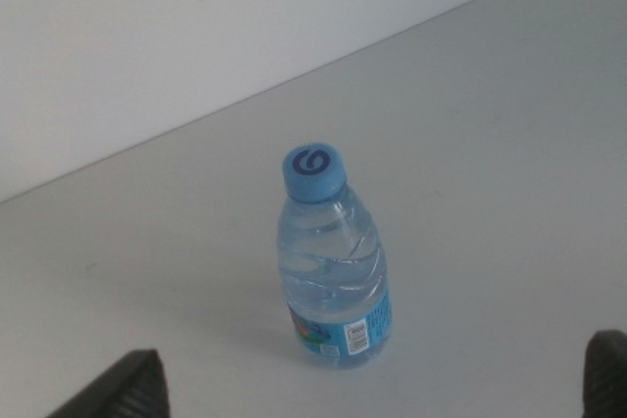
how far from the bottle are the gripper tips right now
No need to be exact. About 0.26 m
